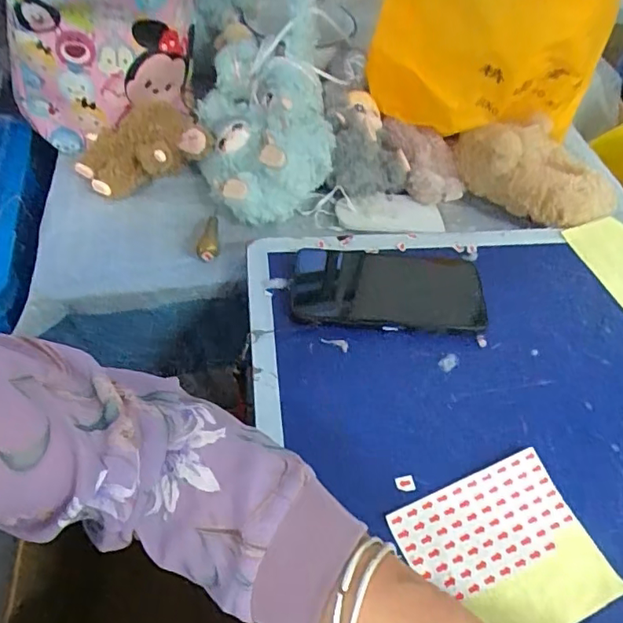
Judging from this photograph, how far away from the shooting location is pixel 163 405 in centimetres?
32.8

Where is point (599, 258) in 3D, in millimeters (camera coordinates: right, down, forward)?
(277, -52, 515)

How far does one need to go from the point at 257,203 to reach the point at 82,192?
18.1 centimetres

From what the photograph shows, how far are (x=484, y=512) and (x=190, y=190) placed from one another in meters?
0.42

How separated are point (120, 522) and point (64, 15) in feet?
1.46

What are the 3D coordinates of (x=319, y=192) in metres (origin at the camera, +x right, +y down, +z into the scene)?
(0.008, -0.127, 0.570)

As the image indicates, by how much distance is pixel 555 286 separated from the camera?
0.49m

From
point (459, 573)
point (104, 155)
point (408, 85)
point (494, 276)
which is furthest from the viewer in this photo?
point (408, 85)

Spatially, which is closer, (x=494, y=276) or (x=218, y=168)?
(x=494, y=276)

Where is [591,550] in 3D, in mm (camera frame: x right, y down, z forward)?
(183, 156, 355)

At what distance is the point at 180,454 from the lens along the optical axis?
0.31 meters

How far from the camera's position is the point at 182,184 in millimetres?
581

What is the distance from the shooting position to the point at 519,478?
0.38 m

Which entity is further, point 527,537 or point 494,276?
point 494,276

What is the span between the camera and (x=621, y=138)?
94.3 centimetres

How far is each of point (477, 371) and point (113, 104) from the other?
0.45m

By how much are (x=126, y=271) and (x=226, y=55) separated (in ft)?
0.97

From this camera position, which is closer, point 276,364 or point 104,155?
point 276,364

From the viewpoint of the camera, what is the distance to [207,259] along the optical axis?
0.50m

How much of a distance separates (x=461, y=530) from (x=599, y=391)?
0.17 meters

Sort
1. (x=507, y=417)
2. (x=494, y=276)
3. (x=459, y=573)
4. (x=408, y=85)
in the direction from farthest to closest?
(x=408, y=85), (x=494, y=276), (x=507, y=417), (x=459, y=573)

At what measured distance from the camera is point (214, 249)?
0.50 m

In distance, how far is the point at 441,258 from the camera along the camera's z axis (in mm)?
504
